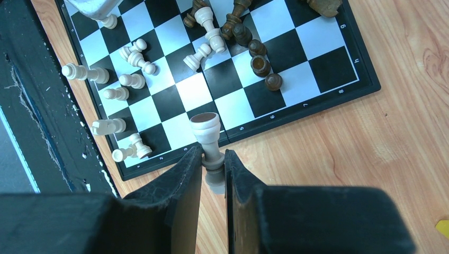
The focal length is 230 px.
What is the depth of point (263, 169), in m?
0.240
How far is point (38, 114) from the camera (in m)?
0.314
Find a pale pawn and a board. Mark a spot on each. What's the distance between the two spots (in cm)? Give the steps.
Pale pawn: pixel (192, 59), depth: about 21.8 cm
Board: pixel (317, 55), depth: about 20.1 cm
Difference across the image: about 11.3 cm
Depth difference = 21.8 - 20.1 = 1.7 cm
Straight-line distance = sqrt(difference across the image^2 + depth difference^2) = sqrt(11.3^2 + 1.7^2) = 11.4 cm
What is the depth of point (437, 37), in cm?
19.0
